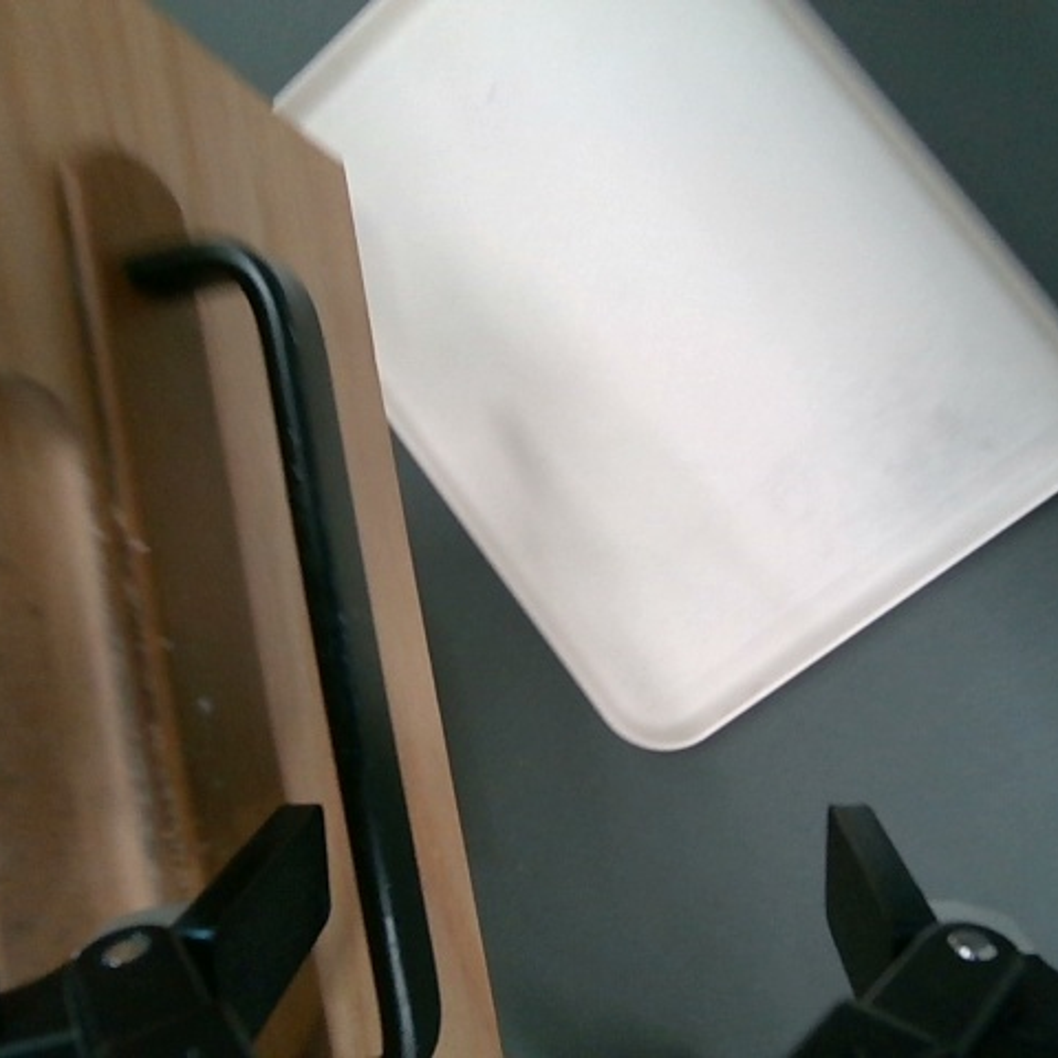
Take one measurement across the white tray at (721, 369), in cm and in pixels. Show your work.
Real size ≈ 28.2 cm
Edges: (420, 461), (894, 116)
Apparent size = √((894 - 420)² + (461 - 116)²) = 586 px
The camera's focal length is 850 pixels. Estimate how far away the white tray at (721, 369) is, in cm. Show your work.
Distance from the camera = focal length · real size / apparent size = 850 · 28.2 / 586 = 40.9 cm
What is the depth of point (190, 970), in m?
0.094
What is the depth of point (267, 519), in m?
0.185
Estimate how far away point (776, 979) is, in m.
0.417
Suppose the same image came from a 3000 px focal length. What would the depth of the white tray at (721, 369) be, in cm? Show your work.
Distance from the camera = focal length · real size / apparent size = 3000 · 28.2 / 586 = 144.4 cm
